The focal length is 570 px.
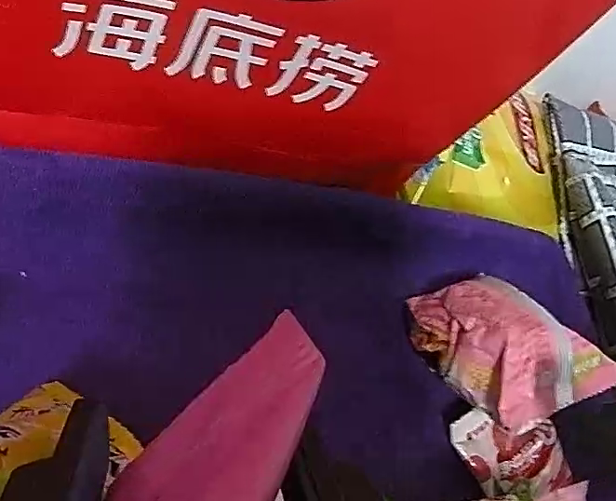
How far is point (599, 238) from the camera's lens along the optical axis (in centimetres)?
29.2

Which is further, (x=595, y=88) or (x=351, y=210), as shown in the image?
(x=595, y=88)

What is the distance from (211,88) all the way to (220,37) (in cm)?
2.0

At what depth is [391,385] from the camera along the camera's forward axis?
0.768 feet

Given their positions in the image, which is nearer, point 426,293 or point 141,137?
point 141,137

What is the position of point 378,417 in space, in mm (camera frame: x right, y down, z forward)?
(30, 67, 225)

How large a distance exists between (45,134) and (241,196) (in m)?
0.07

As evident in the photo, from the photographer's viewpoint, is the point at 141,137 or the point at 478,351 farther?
the point at 478,351

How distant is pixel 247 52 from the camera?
158 mm

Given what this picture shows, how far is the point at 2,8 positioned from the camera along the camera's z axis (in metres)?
0.12

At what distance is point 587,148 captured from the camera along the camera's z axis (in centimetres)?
34.3

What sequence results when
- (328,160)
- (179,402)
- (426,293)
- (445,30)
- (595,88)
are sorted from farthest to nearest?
(595,88) > (426,293) > (328,160) > (179,402) > (445,30)

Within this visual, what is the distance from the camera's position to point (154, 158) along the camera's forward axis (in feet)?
0.62

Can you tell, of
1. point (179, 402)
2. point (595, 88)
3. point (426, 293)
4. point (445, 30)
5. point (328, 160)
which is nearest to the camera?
point (445, 30)

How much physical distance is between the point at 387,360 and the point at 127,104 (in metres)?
0.15

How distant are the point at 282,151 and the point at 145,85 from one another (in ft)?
0.19

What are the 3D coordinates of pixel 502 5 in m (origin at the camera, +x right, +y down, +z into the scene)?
(0.063, -0.074, 0.157)

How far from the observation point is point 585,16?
0.537ft

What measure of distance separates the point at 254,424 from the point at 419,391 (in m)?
0.16

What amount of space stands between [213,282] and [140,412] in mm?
57

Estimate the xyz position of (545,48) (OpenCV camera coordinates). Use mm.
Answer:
(85, -68, 178)

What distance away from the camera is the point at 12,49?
0.442ft

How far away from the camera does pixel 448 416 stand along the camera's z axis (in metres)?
0.24
